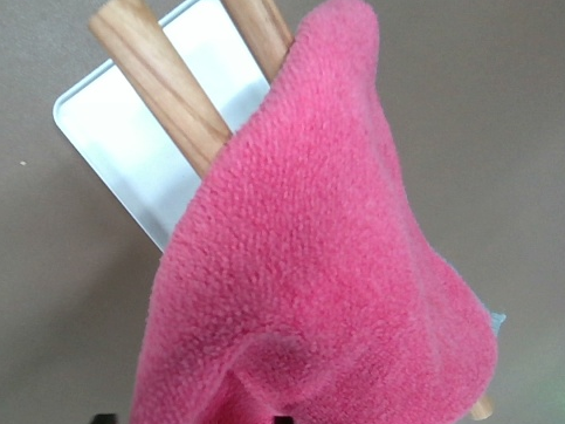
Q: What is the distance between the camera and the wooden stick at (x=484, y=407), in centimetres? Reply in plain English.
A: Somewhere near 22.0 centimetres.
